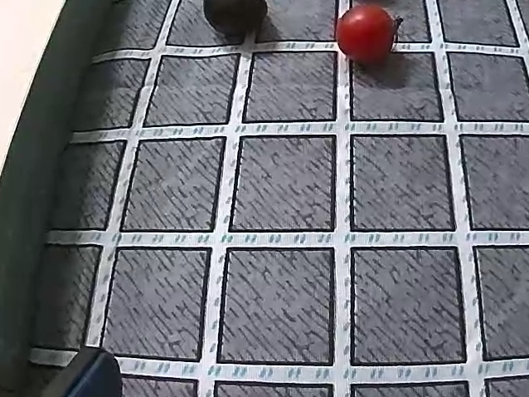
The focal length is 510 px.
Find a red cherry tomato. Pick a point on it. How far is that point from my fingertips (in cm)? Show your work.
Where the fingertips would meet: at (330, 338), depth ≈ 13.1 cm
Red cherry tomato: at (365, 32), depth ≈ 18.3 cm
Forward = object depth − fingertip depth = 18.3 − 13.1 = 5.2 cm
Right of the fingertips ≈ 1.3 cm
Down from the fingertips ≈ -9.9 cm
Distance = √(forward² + right² + down²) = √(5.2² + 1.3² + (-9.9)²) = 11.3 cm
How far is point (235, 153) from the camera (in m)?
0.177
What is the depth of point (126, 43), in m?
0.205
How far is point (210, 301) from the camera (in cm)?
15.3
